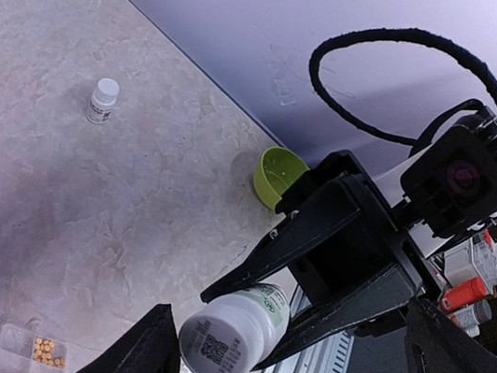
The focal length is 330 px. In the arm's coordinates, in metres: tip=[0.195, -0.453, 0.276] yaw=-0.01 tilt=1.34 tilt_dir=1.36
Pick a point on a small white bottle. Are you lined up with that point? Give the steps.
Small white bottle: pixel (235, 331)
Going straight down, the gripper lands at: (270, 329)
Error right in the image ≈ -0.016 m
Error up in the image ≈ -0.005 m
Image right, in the arm's axes = (cos(yaw), sin(yaw)) = (cos(-0.01), sin(-0.01)) = (1.000, -0.010)
Image up, in the arm's axes = (-sin(yaw), cos(yaw)) = (0.010, 1.000)
Move = error right × image right + error up × image up = -0.016 × (1.000, -0.010) + (-0.005) × (0.010, 1.000) = (-0.016, -0.005) m
Target = tip + move = (0.195, -0.453) + (-0.016, -0.005) = (0.179, -0.458) m
Distance to move = √((-0.016)² + (-0.005)²) = 0.017 m
Lined up (within 0.02 m)? 0.017 < 0.02, so yes
